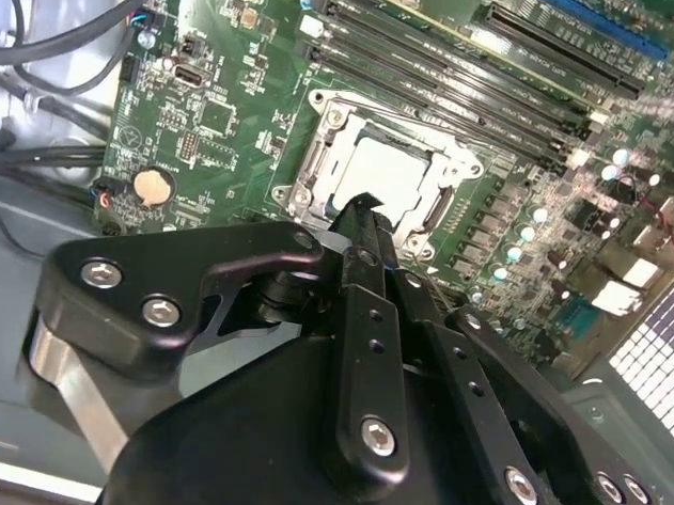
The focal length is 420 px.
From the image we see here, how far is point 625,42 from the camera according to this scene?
0.682 feet

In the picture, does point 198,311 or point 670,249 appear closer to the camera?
point 198,311

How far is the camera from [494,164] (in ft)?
0.777

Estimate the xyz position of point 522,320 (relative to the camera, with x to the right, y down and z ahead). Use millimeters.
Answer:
(124, 46, 282)

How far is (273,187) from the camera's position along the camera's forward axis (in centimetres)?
24.1

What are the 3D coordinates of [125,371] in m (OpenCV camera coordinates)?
(-0.035, 0.019, 0.069)

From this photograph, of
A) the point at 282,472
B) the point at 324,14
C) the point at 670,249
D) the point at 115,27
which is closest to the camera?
the point at 282,472

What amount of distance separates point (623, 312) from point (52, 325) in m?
0.277

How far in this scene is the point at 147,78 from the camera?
0.215 metres

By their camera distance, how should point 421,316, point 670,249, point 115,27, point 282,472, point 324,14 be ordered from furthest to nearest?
point 670,249 > point 115,27 > point 324,14 > point 421,316 > point 282,472

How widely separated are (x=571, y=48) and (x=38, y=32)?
27.3 centimetres

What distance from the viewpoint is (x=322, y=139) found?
0.224 m

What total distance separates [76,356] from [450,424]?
67 mm

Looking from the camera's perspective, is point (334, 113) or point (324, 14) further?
point (334, 113)

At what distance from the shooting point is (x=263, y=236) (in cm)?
10.7

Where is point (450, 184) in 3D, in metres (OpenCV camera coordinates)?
(0.064, -0.038, 0.238)

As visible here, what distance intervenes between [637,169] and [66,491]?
0.983 ft

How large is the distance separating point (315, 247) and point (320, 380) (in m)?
0.044

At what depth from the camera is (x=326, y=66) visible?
0.699 feet

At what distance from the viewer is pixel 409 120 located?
0.659 ft

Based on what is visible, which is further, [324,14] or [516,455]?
[324,14]

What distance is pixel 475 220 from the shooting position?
0.250 metres

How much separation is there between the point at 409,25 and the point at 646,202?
0.159 metres
